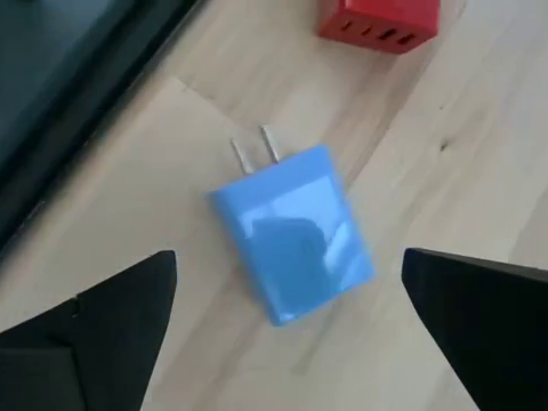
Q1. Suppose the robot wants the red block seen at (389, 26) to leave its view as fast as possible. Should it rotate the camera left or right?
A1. left

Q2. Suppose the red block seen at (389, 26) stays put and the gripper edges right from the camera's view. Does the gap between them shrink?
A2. yes

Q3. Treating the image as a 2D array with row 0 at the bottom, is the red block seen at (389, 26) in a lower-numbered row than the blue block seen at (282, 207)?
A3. no

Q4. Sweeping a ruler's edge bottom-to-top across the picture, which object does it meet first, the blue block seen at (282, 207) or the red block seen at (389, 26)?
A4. the blue block

